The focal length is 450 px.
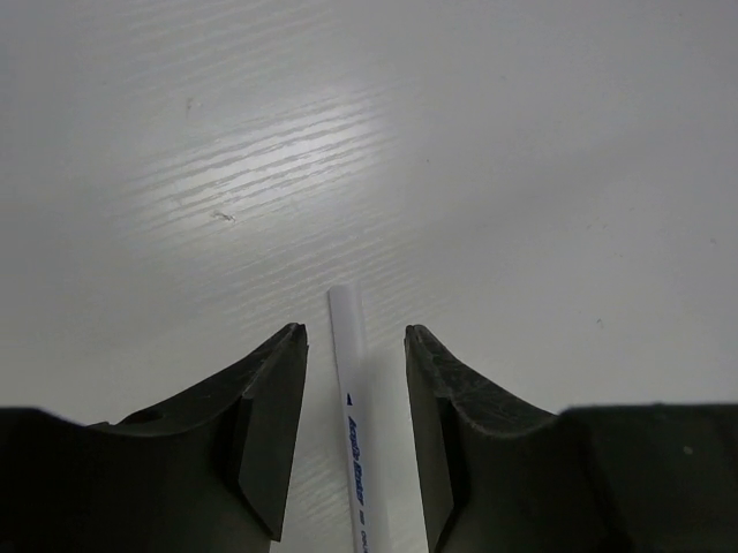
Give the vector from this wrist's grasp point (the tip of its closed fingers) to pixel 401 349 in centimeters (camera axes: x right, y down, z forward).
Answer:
(1.8, 1.0, 3.1)

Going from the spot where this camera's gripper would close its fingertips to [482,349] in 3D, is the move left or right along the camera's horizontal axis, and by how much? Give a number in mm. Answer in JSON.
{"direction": "right", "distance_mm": 53}

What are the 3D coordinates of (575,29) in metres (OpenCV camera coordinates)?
(0.099, -0.124, 0.217)

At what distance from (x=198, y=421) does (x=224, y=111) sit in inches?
5.04

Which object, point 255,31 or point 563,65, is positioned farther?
point 563,65

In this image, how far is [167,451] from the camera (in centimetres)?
5.1

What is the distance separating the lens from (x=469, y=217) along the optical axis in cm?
19.3

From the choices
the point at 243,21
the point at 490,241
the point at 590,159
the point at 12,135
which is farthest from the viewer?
the point at 590,159

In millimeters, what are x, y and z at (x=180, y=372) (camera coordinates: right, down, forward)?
(-66, 31, 154)

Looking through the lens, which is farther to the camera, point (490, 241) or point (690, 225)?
point (690, 225)

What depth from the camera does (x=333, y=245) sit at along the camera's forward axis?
0.17 metres

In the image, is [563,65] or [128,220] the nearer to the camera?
[128,220]

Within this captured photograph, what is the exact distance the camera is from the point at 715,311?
23.9cm

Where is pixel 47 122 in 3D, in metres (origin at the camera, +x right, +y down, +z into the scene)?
(-0.105, -0.052, 0.144)

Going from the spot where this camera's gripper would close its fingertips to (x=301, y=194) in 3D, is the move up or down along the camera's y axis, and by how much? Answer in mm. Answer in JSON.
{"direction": "up", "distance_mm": 50}

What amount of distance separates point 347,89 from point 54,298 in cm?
12.8

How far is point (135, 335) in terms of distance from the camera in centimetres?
15.0

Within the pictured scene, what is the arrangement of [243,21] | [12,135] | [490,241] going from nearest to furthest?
1. [12,135]
2. [243,21]
3. [490,241]

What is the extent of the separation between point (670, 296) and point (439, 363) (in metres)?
0.19

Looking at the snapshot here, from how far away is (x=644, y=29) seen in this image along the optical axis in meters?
0.23

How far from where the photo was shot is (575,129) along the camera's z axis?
0.21m

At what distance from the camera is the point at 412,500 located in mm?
179

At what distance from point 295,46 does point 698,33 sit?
0.737 ft

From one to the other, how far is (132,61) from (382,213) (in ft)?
0.34

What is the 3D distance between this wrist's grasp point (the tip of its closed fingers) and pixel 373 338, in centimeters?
2.9

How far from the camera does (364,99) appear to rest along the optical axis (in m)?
0.18

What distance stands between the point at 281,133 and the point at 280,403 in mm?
106
